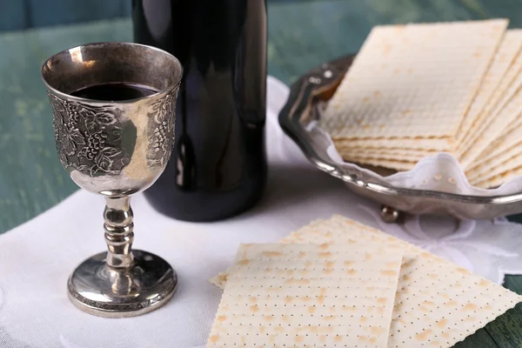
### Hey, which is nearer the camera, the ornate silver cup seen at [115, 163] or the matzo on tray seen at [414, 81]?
The ornate silver cup

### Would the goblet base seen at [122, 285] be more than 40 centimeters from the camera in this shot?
Yes

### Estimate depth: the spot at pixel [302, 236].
Roughly 63.8 centimeters

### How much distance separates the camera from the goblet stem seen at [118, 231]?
Roughly 59.1 centimeters

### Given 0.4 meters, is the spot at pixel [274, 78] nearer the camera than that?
No

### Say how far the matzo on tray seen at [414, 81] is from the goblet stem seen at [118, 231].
Roughly 22.2 centimeters

